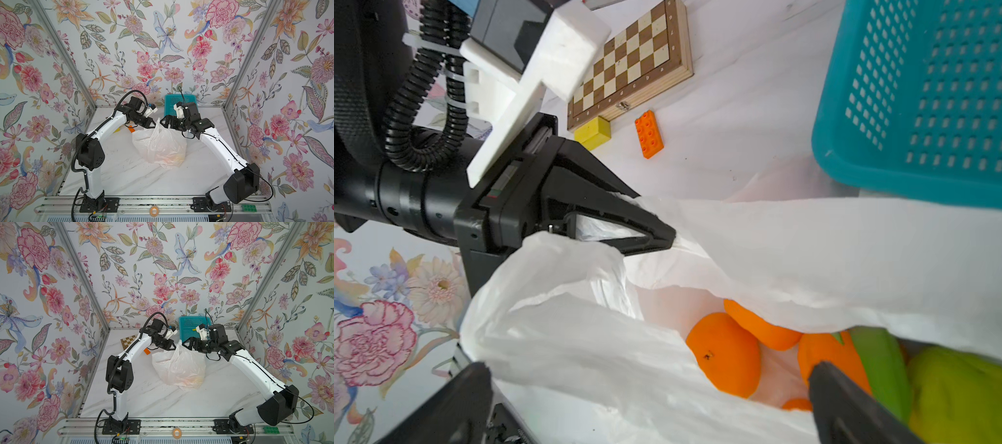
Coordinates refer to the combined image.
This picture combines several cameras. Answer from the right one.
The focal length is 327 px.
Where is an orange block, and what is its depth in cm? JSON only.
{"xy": [650, 133], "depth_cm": 47.4}
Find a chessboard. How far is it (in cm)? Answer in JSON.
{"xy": [629, 64], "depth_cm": 50.5}
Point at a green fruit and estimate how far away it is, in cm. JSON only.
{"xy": [969, 398], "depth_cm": 20.8}
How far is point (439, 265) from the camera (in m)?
0.68
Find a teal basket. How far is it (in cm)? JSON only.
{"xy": [975, 71], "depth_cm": 26.5}
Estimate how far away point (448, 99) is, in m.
0.16
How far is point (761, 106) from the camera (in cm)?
38.3
